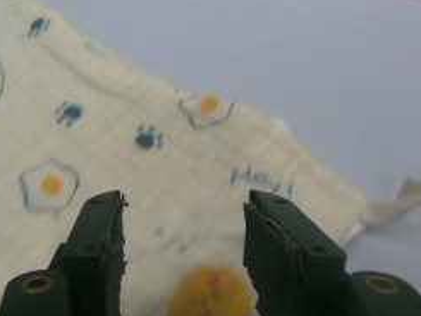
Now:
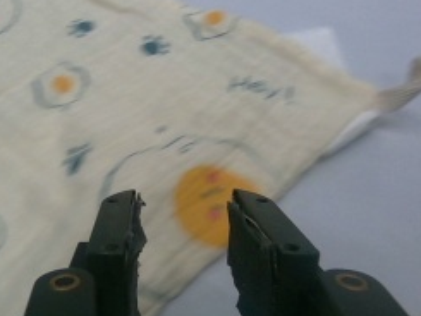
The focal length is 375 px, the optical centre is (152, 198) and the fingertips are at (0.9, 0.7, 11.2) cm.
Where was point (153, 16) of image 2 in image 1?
[146, 102]
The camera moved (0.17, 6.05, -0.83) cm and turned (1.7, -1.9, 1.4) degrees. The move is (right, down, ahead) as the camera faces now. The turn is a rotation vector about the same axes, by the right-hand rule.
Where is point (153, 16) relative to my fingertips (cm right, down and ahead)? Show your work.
Match in image 1: (146, 102)
Lens distortion: small
Corrected for the turn = (146, 102) rotated by (-1.7, 1.9, -1.4) degrees = (156, 114)
Shift in y = 114 - 16 = 98 px
Pixels from centre = 114 - 198 = -84 px
Depth = (focal length × move down - pixels from centre × move ahead) / shift = (375 × 6.05 - (-84) × (-0.83)) / 98 = (2268.75 - 69.72) / 98 = 2199.03 / 98 = 22.4 cm
Right of the camera = (x - centre x) × depth / focal length = (153 - 152) × 22.4 / 375 = 0.1 cm
Down from the camera = (y - centre y) × depth / focal length = (16 - 198) × 22.4 / 375 = -10.9 cm
From the fingertips = (right, down, depth) - fingertips = (0.1, -10.9, 22.4) - (0.9, 0.7, 11.2) = (-0.8, -11.6, 11.2) cm
Between the fingers? no
